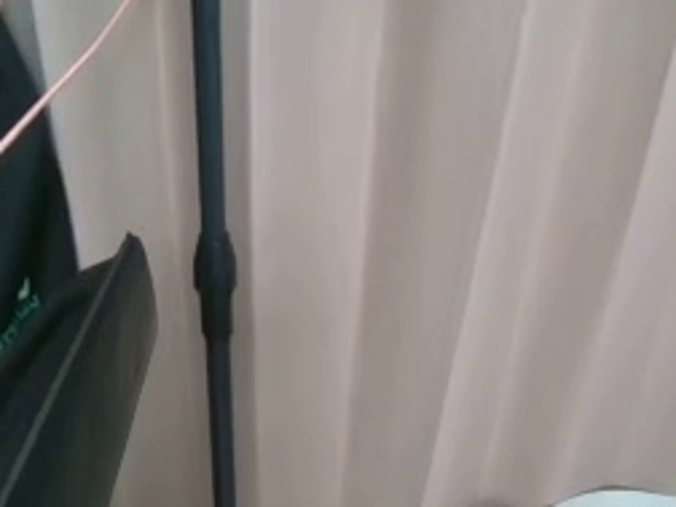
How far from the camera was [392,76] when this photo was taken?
0.832m

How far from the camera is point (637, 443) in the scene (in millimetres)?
1072

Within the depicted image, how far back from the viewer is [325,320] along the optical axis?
3.244 ft

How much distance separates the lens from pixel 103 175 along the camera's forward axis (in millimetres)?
881

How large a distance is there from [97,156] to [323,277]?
260 millimetres

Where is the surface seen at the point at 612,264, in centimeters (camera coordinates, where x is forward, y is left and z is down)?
(90.6, -29.8, 1.2)

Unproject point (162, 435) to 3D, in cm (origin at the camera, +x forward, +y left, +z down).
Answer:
(110.0, 21.8, 23.4)

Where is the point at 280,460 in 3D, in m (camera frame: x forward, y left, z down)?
(1.066, 0.068, 0.259)

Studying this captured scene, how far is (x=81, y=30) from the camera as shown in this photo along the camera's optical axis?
794 millimetres

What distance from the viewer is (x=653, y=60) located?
2.556ft

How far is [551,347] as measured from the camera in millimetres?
979

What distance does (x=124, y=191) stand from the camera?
906 mm

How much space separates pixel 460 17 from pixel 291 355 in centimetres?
41.7

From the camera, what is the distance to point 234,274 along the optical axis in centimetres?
67.7

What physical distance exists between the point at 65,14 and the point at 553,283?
547 mm

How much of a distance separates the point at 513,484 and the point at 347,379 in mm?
274

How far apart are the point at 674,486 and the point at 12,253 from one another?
875mm

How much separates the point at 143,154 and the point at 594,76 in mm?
447
